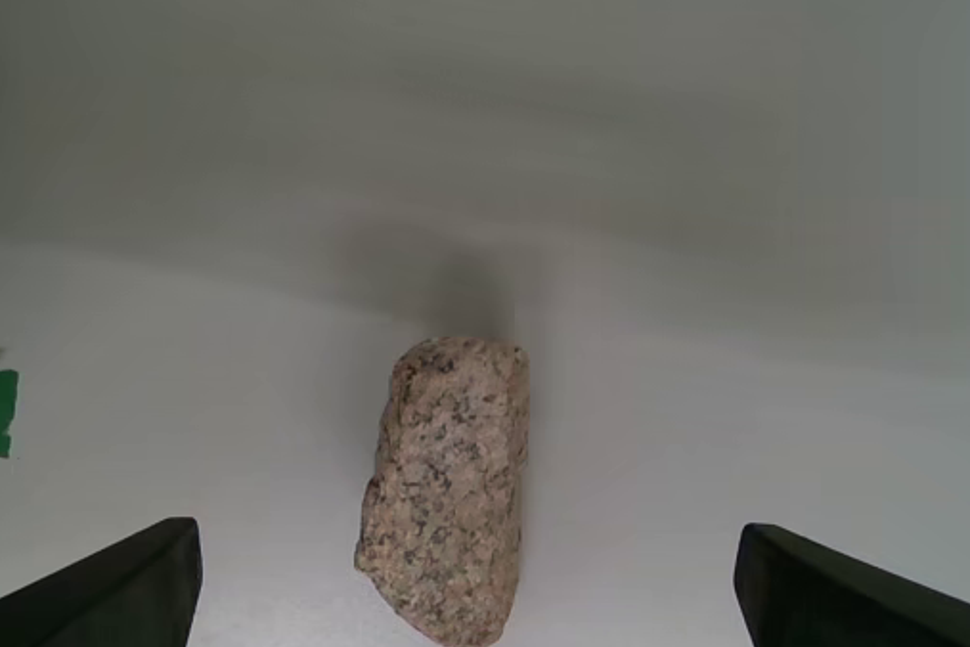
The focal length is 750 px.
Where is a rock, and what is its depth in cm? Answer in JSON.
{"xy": [437, 552], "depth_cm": 14.2}
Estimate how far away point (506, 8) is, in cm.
15.4
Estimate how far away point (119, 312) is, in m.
0.18
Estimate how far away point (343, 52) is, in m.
0.16
